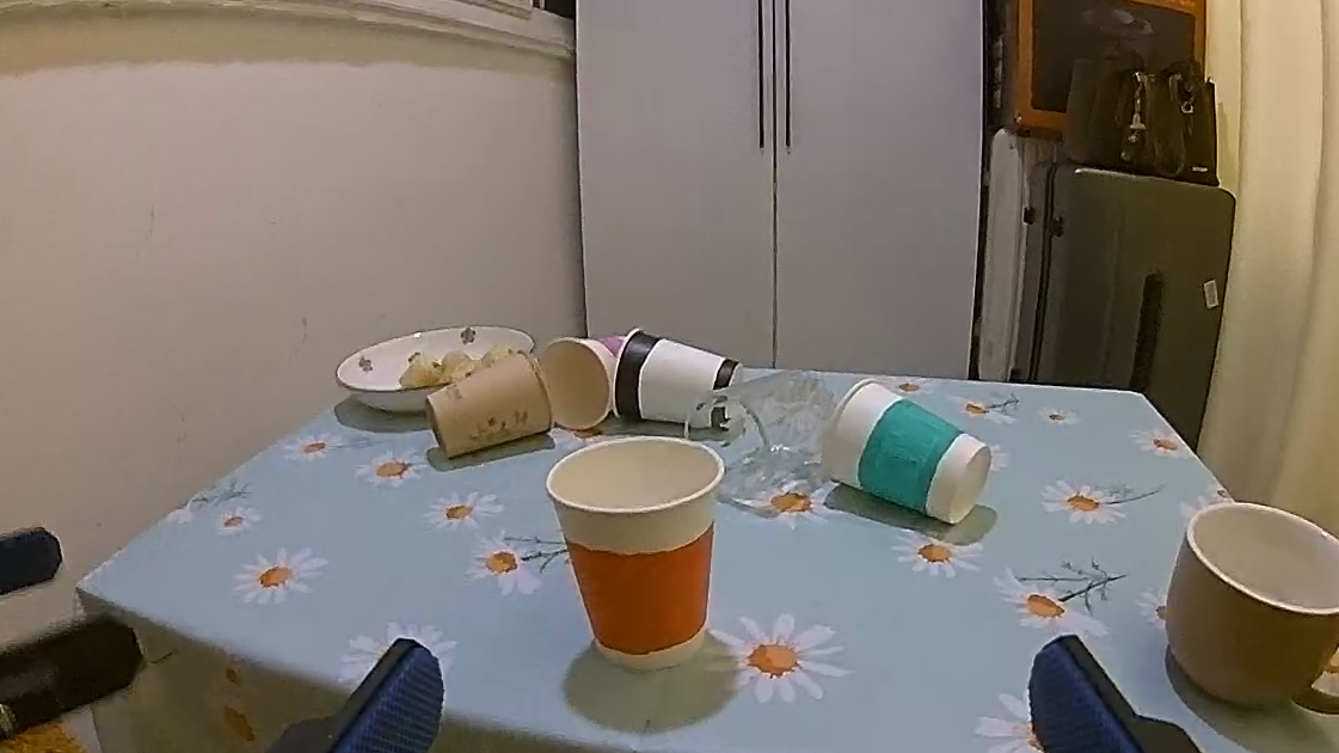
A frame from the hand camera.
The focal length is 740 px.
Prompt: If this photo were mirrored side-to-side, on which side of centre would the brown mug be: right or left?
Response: left

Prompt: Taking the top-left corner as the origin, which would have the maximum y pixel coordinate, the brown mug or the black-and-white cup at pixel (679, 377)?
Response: the brown mug

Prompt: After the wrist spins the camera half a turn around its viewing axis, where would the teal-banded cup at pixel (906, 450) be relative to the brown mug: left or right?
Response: right

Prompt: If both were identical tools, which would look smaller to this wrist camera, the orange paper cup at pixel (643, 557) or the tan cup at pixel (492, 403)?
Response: the tan cup

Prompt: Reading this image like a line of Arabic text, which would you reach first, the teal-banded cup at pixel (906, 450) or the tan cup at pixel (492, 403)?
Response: the teal-banded cup

